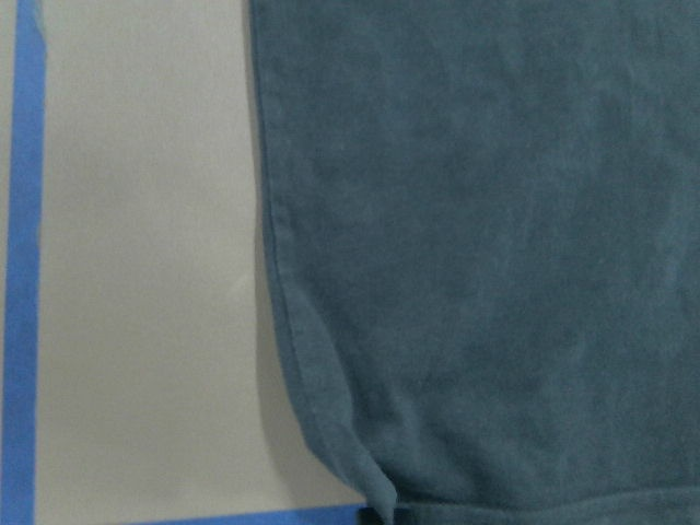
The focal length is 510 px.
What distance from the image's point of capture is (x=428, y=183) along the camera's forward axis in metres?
0.177

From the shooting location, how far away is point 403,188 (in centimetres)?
17.6

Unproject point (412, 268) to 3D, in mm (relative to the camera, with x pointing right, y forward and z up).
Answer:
(21, 173, -1)

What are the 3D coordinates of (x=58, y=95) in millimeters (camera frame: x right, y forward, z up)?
(-95, 165, 55)

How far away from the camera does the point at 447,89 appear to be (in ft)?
0.598

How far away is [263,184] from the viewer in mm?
171

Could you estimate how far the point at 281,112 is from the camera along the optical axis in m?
0.173

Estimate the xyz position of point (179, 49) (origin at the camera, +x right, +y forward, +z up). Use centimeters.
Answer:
(-5.8, 17.2, 7.3)

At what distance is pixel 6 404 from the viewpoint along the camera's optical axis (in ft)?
0.502

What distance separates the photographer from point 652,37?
0.195 meters

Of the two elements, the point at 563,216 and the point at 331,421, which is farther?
the point at 563,216

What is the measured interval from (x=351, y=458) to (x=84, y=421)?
83 mm

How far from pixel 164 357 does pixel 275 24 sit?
11.8cm

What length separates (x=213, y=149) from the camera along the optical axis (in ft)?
0.558

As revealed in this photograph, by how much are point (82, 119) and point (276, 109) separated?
2.46 inches

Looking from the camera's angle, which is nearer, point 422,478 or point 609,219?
point 422,478

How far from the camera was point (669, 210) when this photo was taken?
188 millimetres

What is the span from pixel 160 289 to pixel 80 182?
0.043 meters

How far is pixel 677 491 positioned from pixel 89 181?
225mm

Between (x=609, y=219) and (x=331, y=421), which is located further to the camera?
(x=609, y=219)

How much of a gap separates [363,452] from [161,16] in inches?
6.26
